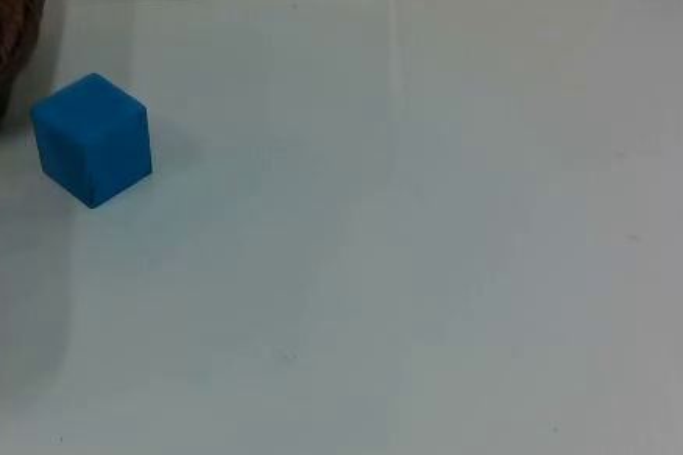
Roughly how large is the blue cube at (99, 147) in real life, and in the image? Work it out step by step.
Physical size ≈ 6.8 cm
Opposite edges: (64, 86), (123, 189)
Size in the image = √((123 - 64)² + (189 - 86)²) = 119 px
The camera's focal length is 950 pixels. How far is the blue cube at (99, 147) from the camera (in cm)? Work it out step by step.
Distance from the camera = focal length · physical size / size in the image = 950 · 6.8 / 119 = 54.3 cm
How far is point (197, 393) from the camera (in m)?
0.48
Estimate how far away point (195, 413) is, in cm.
47.2
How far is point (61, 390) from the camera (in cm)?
48.3
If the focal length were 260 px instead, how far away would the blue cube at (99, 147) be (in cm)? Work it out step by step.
Distance from the camera = focal length · physical size / size in the image = 260 · 6.8 / 119 = 14.9 cm
